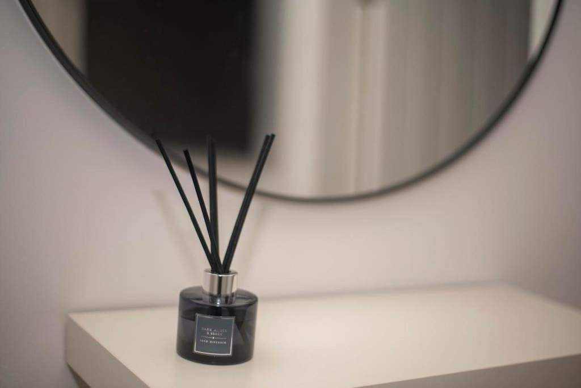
Find the depth of the diffuser label.
0.805 m.
Find the depth of the metallic collar on bottle.
0.818 m.
Find the depth of the surface at (152, 127).
0.936 m.
Find the depth of the black reed stick located at (247, 202).
0.848 m.
Find the depth of the surface at (125, 228).
0.947 m.
